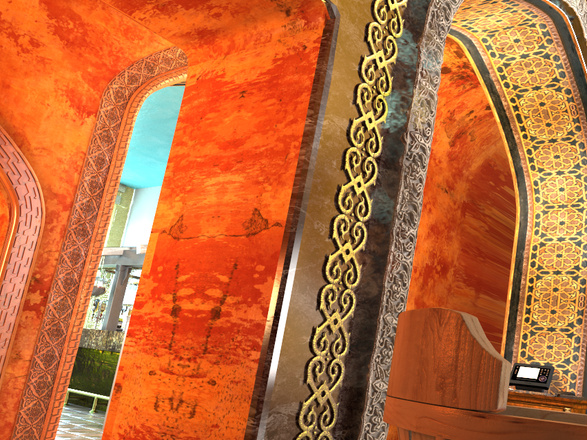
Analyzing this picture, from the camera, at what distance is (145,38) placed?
5965 mm

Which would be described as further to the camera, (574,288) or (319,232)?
(574,288)

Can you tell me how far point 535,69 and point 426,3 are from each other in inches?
107

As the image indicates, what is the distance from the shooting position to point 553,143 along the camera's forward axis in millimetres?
6058

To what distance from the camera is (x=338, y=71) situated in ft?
9.60

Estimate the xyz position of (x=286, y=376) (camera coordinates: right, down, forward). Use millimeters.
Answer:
(-21, 681, 2607)

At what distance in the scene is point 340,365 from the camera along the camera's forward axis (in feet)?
9.24

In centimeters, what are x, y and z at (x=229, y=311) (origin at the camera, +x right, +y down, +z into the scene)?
(-28, 42, 282)

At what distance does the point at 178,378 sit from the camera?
2.94 m

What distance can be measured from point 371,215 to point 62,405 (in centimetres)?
339

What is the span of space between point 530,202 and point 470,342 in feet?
20.1

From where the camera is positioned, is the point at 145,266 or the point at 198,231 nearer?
the point at 198,231

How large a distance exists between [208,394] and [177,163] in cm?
135

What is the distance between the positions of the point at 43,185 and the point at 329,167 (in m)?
3.21

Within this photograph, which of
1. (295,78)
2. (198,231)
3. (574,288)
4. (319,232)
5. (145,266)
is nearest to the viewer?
(319,232)

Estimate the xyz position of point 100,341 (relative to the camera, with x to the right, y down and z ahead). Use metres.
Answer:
(-2.93, 1.96, 10.28)

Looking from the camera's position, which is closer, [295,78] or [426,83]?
[295,78]

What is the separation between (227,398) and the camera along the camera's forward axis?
105 inches

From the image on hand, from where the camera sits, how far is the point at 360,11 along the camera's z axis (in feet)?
10.0

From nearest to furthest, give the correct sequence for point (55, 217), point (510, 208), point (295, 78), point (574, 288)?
point (295, 78) → point (55, 217) → point (574, 288) → point (510, 208)

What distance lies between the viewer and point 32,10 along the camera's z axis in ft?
17.6

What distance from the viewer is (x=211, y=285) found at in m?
2.98

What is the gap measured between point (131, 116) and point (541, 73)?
12.5 ft
